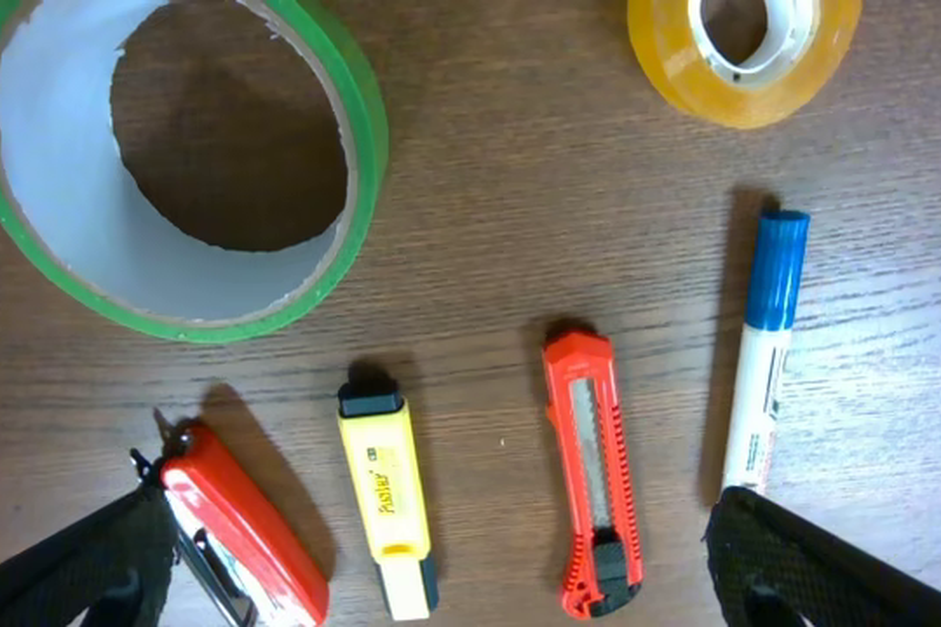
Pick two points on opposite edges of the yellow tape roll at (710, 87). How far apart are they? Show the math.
True size ≈ 5.2 cm
Opposite edges: (640, 64), (840, 64)
Apparent size = 840 - 640 = 200 px
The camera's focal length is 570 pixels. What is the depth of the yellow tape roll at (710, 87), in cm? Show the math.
Distance = focal length * true size / apparent size = 570 * 5.2 / 200 = 14.8 cm
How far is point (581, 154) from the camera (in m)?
0.177
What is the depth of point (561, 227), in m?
0.187
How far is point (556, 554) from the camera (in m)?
0.252
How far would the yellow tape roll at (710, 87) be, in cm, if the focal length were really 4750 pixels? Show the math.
Distance = focal length * true size / apparent size = 4750 * 5.2 / 200 = 123.5 cm
